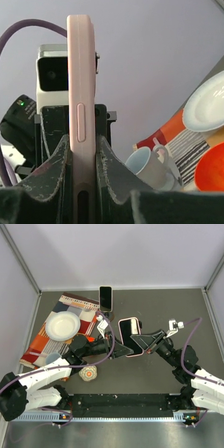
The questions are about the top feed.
The camera sees the phone at 82,80 at a depth of 11 centimetres.
The camera sees the pale cup at 150,165 at a depth of 54 centimetres.
The camera sees the spot at 83,102 at a depth of 11 centimetres.
The camera sees the spot at 173,20 at a depth of 81 centimetres.
The camera sees the spot at 122,176 at a depth of 9 centimetres.
